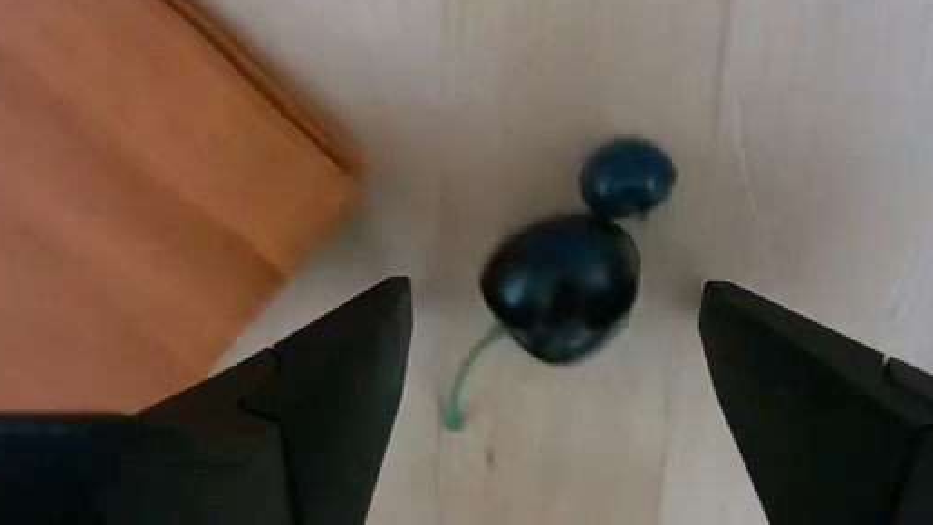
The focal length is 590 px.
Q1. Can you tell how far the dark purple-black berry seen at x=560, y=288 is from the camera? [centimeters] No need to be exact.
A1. around 10 centimeters

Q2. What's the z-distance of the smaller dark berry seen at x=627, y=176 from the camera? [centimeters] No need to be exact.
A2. around 10 centimeters

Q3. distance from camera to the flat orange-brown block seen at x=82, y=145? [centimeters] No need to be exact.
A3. around 10 centimeters

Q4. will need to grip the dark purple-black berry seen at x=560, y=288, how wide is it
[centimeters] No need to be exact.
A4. around 3 centimeters

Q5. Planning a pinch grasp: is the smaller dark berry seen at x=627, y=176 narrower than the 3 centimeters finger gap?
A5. yes

